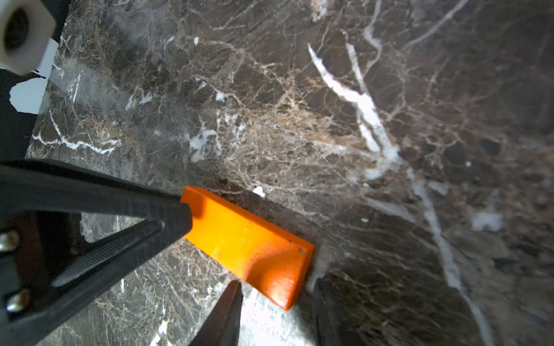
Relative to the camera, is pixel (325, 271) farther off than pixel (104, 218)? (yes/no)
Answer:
No
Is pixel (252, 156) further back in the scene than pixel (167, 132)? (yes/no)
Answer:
No
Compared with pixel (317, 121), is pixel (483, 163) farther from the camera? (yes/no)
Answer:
No
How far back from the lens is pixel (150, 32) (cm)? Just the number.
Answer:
19.8
